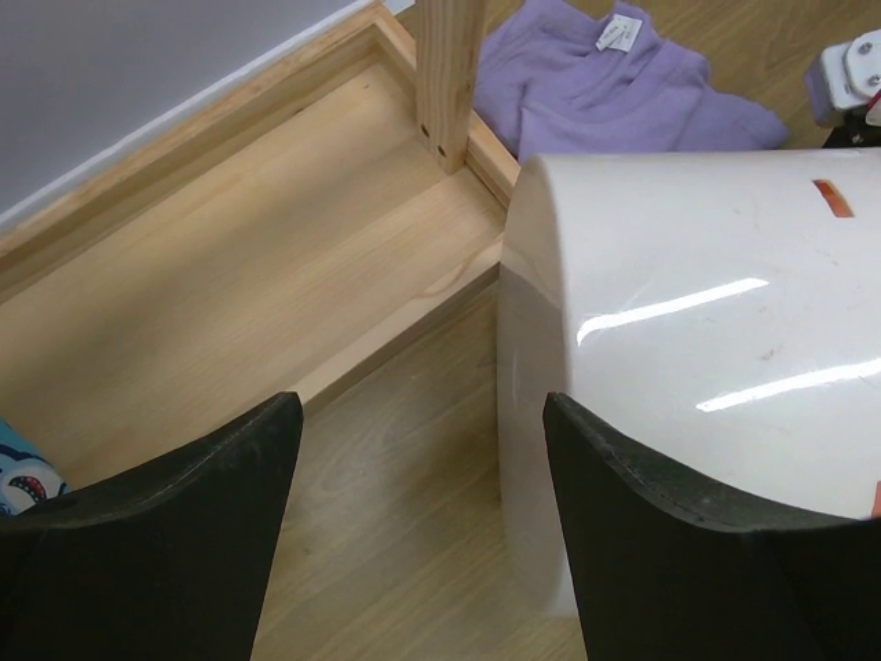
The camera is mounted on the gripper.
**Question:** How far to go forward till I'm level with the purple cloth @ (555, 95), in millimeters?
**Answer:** approximately 356 mm

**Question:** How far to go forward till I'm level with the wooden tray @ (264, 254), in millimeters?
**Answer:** approximately 254 mm

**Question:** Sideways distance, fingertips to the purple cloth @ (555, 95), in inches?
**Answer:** right: 3.9 in

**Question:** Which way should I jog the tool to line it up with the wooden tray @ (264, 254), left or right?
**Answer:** left

